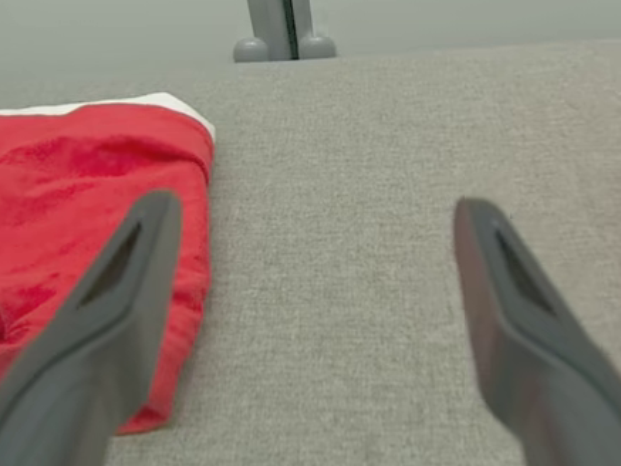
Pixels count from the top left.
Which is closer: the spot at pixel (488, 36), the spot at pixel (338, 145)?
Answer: The spot at pixel (338, 145).
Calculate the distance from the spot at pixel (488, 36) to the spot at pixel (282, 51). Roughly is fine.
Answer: 218 millimetres.
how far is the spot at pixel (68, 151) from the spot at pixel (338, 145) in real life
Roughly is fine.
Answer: 130 millimetres.
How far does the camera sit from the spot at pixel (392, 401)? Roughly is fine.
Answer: 235 millimetres.
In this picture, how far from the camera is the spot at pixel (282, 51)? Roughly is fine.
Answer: 737 millimetres.
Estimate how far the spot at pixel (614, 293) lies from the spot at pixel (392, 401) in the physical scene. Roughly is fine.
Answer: 95 millimetres.
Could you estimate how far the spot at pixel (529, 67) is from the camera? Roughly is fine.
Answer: 402 millimetres.
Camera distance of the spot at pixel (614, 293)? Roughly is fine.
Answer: 259 millimetres.
